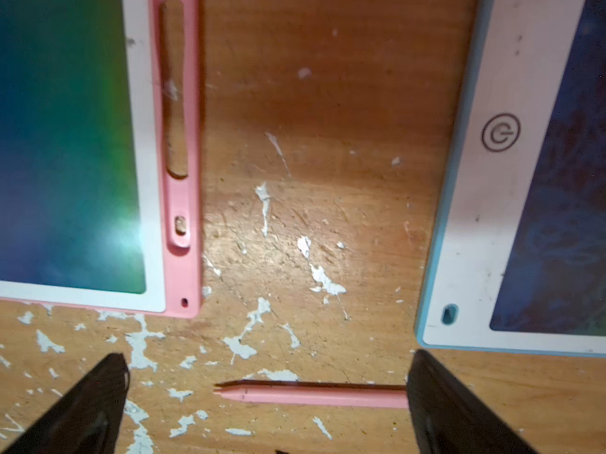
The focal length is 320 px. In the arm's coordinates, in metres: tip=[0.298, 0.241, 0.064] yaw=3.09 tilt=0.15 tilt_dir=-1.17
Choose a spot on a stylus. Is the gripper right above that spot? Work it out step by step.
Stylus: pixel (314, 394)
Where the gripper would land: (279, 271)
Offset right in the image ≈ 0.019 m
Offset up in the image ≈ -0.067 m
Image right, in the arm's axes = (cos(yaw), sin(yaw)) = (cos(3.09), sin(3.09)) = (-0.999, 0.052)
Image up, in the arm's axes = (-sin(yaw), cos(yaw)) = (-0.052, -0.999)
Move = offset right * image right + offset up * image up = 0.019 * (-0.999, 0.052) + (-0.067) * (-0.052, -0.999) = (-0.015, 0.068) m
Goal = tip + move = (0.298, 0.241) + (-0.015, 0.068) = (0.283, 0.309) m
Distance to move = sqrt((-0.015)^2 + 0.068^2) = 0.070 m
Lined up (within 0.02 m)? 0.070 >= 0.02, so no
